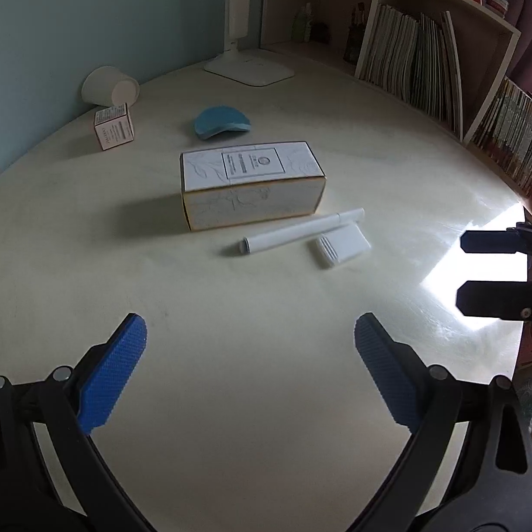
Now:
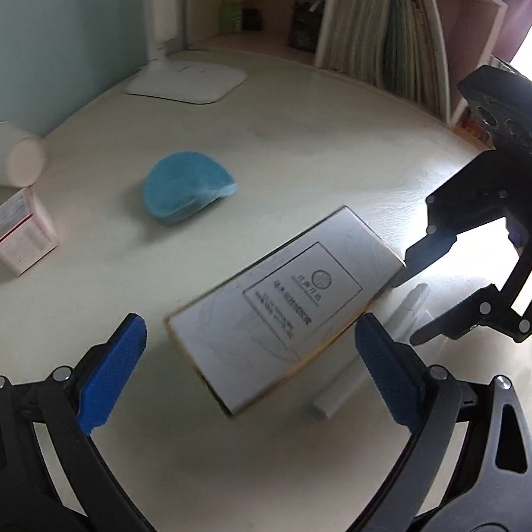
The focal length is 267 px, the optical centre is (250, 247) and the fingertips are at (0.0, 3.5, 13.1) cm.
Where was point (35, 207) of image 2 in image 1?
[128, 113]
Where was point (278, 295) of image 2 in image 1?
[237, 158]
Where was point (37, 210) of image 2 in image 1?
[129, 115]
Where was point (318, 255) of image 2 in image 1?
[270, 152]
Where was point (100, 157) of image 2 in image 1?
[174, 103]
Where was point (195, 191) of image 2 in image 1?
[224, 124]
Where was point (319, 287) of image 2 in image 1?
[260, 163]
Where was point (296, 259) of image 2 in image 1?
[256, 150]
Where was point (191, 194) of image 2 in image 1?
[221, 125]
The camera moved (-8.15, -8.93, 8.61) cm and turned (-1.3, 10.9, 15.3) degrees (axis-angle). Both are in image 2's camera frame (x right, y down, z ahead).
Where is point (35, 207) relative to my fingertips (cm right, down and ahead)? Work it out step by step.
Match in image 1: (128, 113)
Lens distortion: too large to triangulate
Depth by eye: about 14.3 cm
Right of the camera: about -15.4 cm
Down from the camera: about -2.9 cm
Offset = (right, down, depth) - fingertips = (-15.4, -2.9, 14.3) - (0.0, 3.5, 13.1) = (-15.4, -6.4, 1.2) cm
Is that point where the fingertips would close? no
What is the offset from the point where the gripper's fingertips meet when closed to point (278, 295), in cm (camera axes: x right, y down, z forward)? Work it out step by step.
Match in image 1: (237, 158)
Lens distortion: small
Without the rotation = (237, 158) rotated by (1.3, -10.9, -15.3) degrees = (160, 162)
Shift in y = 162 - 295 = -133 px
Pixels from centre = 162 - 247 = -85 px
Depth = (focal length * move down - pixels from centre * move ahead) / shift = (267 * (-8.93) - (-85) * 8.61) / (-133) = (-2384.31 - (-731.85)) / (-133) = -1652.46 / (-133) = 12.4 cm
Right of the camera = (x - centre x) * depth / focal length = (278 - 250) * 12.4 / 267 = 1.3 cm
Down from the camera = (y - centre y) * depth / focal length = (295 - 247) * 12.4 / 267 = 2.2 cm
Offset = (right, down, depth) - fingertips = (1.3, 2.2, 12.4) - (0.0, 3.5, 13.1) = (1.3, -1.3, -0.7) cm
Is that point where the fingertips would close? maybe
